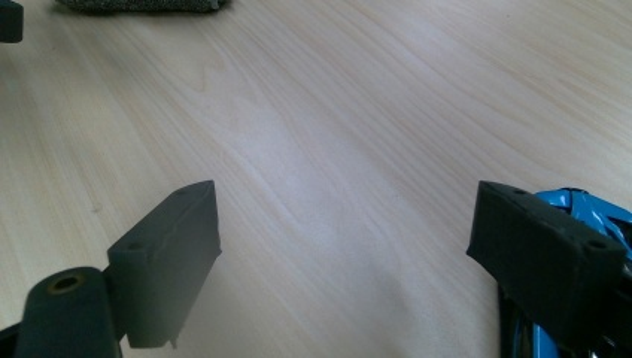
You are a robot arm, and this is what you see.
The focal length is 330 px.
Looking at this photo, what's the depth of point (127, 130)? 20.0 cm
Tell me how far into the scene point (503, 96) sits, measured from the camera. 20.6 cm
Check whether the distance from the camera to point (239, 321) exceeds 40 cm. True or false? false
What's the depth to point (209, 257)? 8.6 cm
